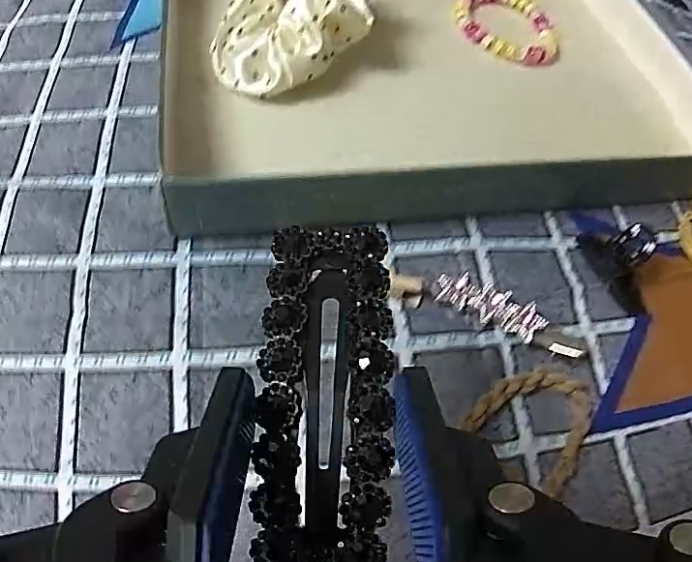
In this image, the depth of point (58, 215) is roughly 22.6 cm.
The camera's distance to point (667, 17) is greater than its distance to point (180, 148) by 13.2 cm.
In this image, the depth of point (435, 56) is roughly 30.1 cm.
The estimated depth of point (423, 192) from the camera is 22.7 cm.
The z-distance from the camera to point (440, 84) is 28.9 cm.
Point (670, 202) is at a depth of 27.2 cm.
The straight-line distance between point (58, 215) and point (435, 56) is 20.6 cm.
